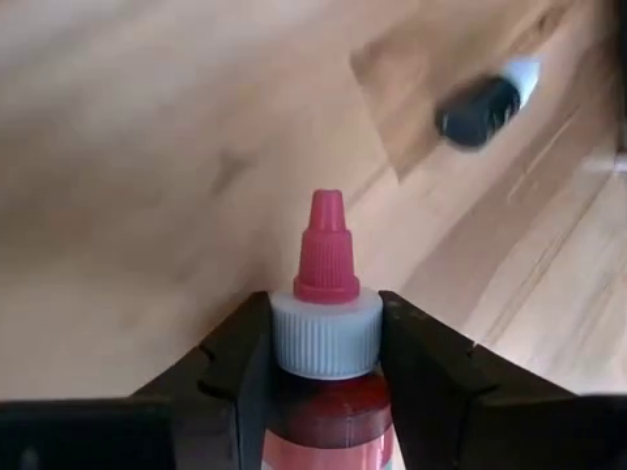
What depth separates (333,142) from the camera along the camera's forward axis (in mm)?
123

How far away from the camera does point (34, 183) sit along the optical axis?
7.8 cm

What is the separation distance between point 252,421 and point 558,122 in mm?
203

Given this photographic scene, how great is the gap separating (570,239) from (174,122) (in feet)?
0.716

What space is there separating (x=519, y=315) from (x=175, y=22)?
193 millimetres

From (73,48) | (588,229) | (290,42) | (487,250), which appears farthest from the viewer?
(588,229)

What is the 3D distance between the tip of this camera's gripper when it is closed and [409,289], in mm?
54

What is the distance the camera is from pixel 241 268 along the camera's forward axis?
0.110 m

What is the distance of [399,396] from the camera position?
8.6 cm

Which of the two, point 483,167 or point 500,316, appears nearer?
point 483,167

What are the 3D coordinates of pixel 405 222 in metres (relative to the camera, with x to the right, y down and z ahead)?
(0.031, -0.004, 0.147)

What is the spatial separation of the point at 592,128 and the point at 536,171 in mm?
60

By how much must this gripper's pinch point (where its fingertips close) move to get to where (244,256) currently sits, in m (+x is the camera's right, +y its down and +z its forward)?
(-0.021, -0.013, 0.000)

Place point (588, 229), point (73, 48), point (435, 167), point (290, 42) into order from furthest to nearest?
point (588, 229) > point (435, 167) > point (290, 42) > point (73, 48)

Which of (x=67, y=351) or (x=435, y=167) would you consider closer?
(x=67, y=351)

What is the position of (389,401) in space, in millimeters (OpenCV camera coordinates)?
(16, 36, 92)

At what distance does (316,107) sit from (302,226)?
0.109 feet

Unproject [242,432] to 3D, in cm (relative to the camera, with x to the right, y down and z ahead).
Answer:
(-1.1, 3.0, 6.4)

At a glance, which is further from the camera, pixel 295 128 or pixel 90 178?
pixel 295 128

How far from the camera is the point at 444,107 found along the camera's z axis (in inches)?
5.90

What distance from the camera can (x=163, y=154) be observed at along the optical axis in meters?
0.093

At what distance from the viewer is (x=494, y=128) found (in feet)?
0.478

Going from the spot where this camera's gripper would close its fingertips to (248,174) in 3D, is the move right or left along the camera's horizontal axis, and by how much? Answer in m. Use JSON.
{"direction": "left", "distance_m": 0.020}

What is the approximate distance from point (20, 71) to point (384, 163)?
10.0 centimetres

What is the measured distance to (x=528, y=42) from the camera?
0.181m

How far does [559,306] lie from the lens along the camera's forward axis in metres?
0.235

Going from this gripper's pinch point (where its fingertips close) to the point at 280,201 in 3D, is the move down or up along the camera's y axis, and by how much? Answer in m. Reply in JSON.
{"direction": "up", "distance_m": 0.028}
